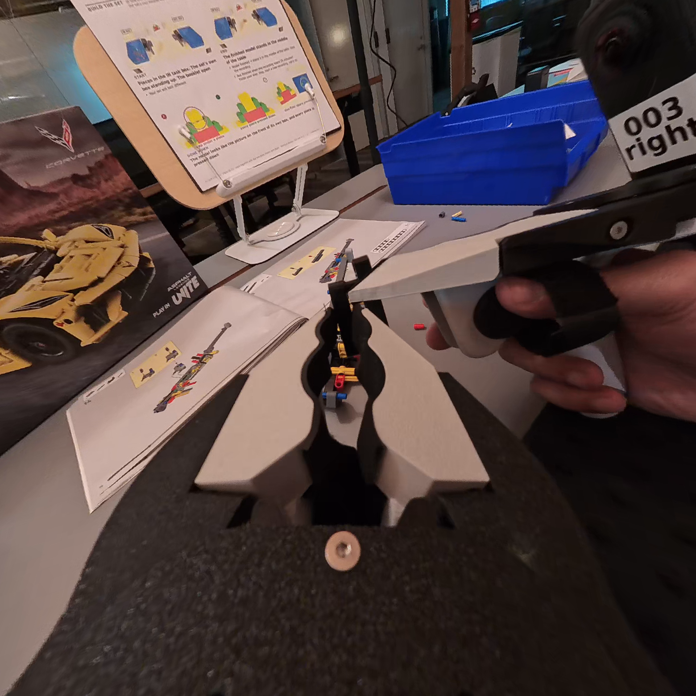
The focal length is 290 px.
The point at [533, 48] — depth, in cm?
442.0 cm from the camera.
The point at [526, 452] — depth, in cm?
7.1 cm from the camera.
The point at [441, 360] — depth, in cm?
26.1 cm from the camera.
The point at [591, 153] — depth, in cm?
42.4 cm from the camera.
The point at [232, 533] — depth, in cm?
5.2 cm from the camera.
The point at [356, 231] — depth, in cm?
52.0 cm from the camera.
